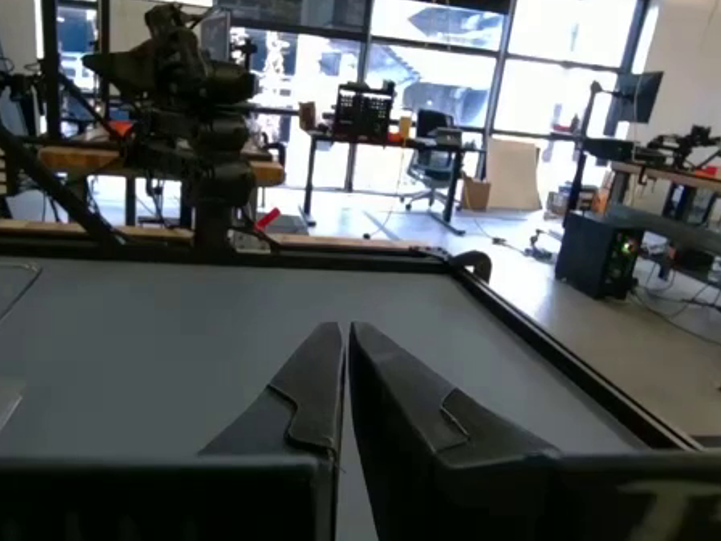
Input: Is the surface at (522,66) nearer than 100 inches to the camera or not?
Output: no
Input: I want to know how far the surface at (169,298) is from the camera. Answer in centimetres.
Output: Looking through the camera, the surface at (169,298) is about 57.0 centimetres away.
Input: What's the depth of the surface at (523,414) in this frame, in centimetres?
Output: The surface at (523,414) has a depth from the camera of 44.6 centimetres.
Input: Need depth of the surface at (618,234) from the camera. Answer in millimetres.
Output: The surface at (618,234) has a depth from the camera of 3386 millimetres.
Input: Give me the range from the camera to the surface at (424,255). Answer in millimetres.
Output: The distance from the camera to the surface at (424,255) is 813 millimetres.
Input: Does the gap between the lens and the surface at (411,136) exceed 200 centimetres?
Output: yes
